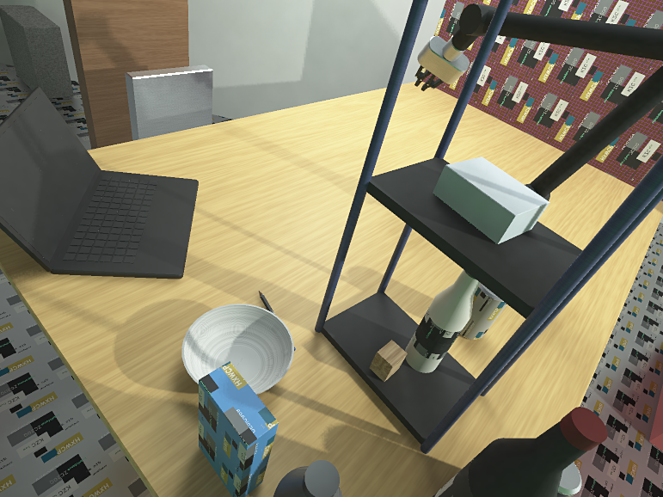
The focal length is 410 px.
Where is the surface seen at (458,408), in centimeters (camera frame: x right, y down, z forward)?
(16.1, 20.2, 51.5)

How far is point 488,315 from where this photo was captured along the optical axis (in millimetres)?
735

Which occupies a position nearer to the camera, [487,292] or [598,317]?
[487,292]

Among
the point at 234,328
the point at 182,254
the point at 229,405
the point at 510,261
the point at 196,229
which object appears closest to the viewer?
the point at 229,405

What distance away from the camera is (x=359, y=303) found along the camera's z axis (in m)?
0.77

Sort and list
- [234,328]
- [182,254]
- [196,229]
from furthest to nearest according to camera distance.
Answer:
[196,229] → [182,254] → [234,328]

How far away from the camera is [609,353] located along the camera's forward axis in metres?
1.94

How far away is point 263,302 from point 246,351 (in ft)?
0.35

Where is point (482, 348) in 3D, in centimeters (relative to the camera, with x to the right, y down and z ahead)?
(28.9, 19.1, 77.5)

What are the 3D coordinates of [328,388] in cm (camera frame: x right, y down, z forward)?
(-0.4, 22.1, 64.6)

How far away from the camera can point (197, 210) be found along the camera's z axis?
89.9 cm

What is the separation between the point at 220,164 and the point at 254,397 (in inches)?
29.54

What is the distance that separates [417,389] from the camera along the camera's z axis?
0.66 m

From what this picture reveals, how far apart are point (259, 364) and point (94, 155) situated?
679 millimetres

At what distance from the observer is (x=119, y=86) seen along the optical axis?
1681 mm

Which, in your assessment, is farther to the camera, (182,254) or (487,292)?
(182,254)

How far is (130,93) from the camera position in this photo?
4.437ft

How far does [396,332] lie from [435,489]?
0.26m

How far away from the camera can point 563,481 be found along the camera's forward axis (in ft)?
1.54

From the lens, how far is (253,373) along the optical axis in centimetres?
63.4

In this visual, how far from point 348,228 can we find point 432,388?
0.31m

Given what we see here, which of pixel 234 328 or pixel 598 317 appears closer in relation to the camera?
pixel 234 328

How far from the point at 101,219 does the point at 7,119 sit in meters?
0.22
